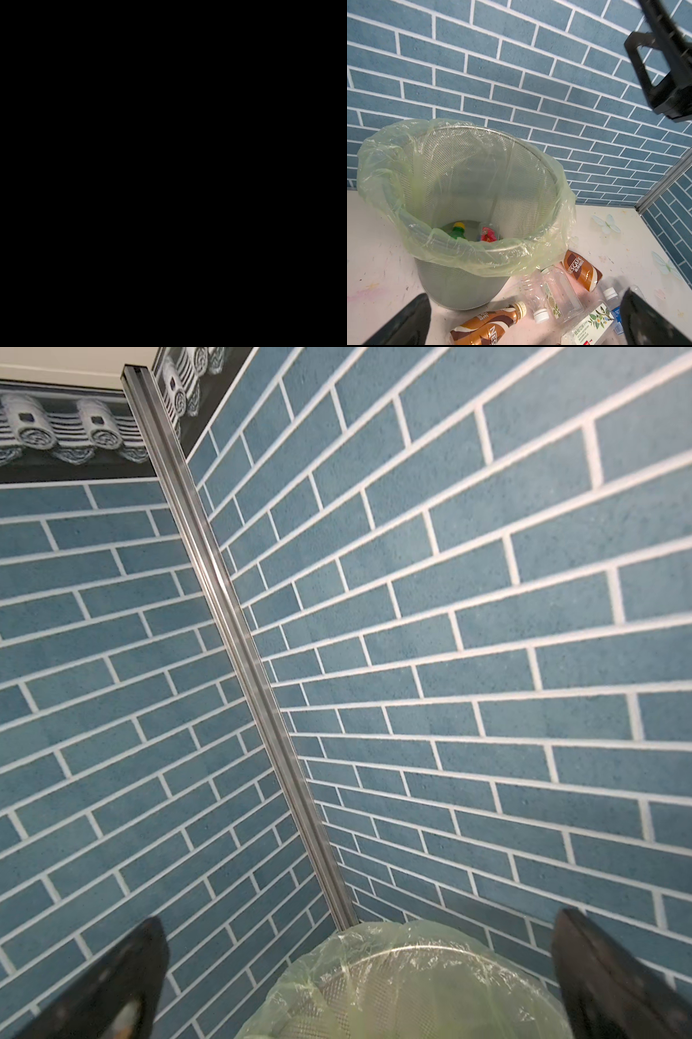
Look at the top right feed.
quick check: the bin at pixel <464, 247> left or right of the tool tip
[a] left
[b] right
a
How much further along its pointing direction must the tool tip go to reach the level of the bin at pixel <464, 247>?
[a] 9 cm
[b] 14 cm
a
